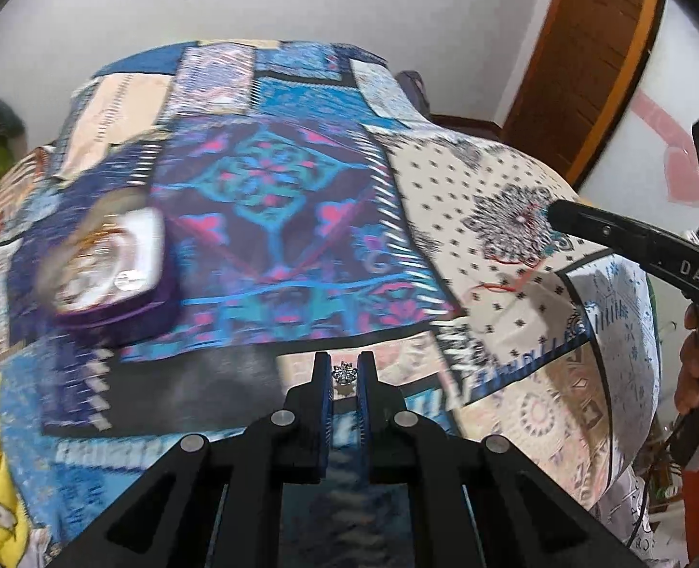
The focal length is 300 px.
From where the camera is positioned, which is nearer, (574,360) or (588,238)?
(588,238)

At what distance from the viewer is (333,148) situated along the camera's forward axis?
9.25 inches

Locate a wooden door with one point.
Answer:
(591,59)

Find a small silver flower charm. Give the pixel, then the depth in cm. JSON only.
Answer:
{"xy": [344, 373], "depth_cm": 14.3}

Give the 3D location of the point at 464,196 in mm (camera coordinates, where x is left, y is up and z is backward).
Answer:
(-111, 84, -262)

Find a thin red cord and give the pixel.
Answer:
(499,289)

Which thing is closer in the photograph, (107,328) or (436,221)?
(107,328)

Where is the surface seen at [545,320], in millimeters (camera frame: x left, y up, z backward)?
(-140, -26, -177)

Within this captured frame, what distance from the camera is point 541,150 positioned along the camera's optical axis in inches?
58.70

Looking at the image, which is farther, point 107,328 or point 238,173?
point 238,173

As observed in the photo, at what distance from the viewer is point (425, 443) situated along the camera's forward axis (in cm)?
6.6

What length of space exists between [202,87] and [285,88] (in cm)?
16.7

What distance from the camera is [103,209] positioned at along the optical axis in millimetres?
136

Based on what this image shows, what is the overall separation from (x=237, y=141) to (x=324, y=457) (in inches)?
9.62

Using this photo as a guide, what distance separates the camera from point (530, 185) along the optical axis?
0.242 m

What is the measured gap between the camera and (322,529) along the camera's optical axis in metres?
0.090

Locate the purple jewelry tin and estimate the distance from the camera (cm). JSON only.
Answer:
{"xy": [114, 271], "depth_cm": 12.2}

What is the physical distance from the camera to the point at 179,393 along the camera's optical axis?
115 mm

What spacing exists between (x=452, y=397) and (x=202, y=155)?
9.87 inches

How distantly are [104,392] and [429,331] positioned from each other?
0.185 metres

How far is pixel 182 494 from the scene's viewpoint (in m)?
0.045
